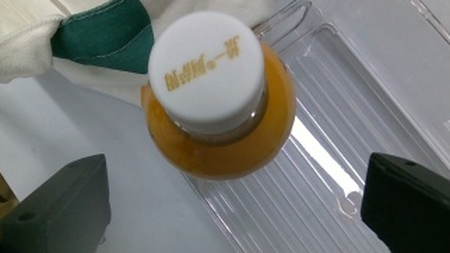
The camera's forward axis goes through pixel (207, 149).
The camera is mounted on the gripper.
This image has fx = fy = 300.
Roughly where is the bottle relative to the camera, in centimetres? Use x right, y down, z forward for the axes and give x, y, z.
[0.2, -1.3, 7.5]
